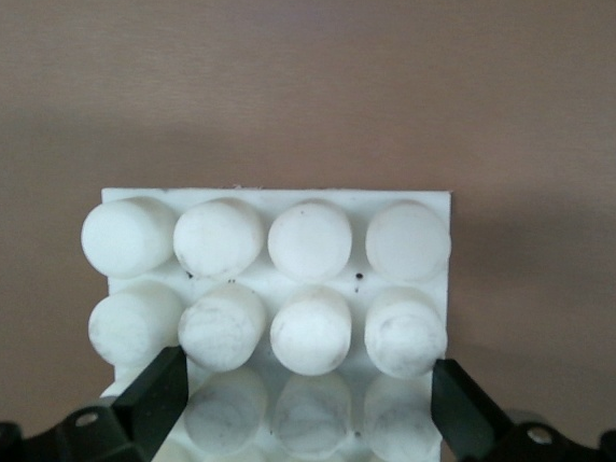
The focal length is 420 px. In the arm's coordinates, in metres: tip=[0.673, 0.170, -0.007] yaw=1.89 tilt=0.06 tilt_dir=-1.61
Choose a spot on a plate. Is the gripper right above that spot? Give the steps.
Plate: pixel (278, 291)
Going straight down, the gripper lands at: (316, 356)
Error right in the picture: about -0.011 m
Error up in the picture: about 0.031 m
Picture right, in the arm's axes = (cos(yaw), sin(yaw)) = (cos(1.89), sin(1.89)) = (-0.314, 0.949)
Picture up, in the arm's axes = (-sin(yaw), cos(yaw)) = (-0.949, -0.314)
Move = error right * picture right + error up * picture up = -0.011 * (-0.314, 0.949) + 0.031 * (-0.949, -0.314) = (-0.026, -0.020) m
Goal = tip + move = (0.673, 0.170) + (-0.026, -0.020) = (0.647, 0.150) m
Length of the move = sqrt((-0.026)^2 + (-0.020)^2) = 0.033 m
Lined up (within 0.02 m)? 0.033 >= 0.02, so no
